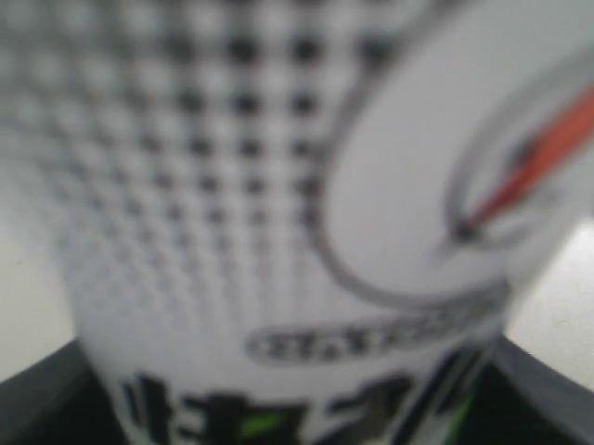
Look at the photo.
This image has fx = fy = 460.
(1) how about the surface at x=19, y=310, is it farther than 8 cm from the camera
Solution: yes
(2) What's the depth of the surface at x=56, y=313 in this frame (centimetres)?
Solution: 18.4 cm
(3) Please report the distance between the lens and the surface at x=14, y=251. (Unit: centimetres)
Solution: 21.6 cm
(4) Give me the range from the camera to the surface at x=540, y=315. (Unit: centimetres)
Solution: 15.8 cm
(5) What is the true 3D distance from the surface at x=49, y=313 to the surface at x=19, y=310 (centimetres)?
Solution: 1.4 cm
